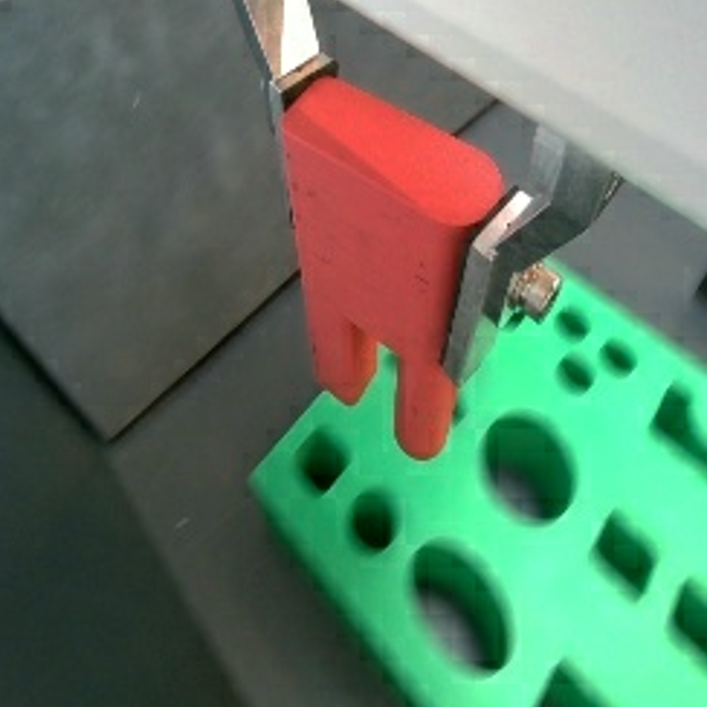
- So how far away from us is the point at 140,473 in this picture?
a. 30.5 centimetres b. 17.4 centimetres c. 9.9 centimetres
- a
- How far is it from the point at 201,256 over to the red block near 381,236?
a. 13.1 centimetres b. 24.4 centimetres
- b
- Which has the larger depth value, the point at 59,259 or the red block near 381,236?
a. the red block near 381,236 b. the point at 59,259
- b
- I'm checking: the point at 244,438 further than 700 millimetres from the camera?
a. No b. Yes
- a
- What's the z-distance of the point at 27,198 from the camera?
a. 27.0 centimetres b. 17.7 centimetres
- a
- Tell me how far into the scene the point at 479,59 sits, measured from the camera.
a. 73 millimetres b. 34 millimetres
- a
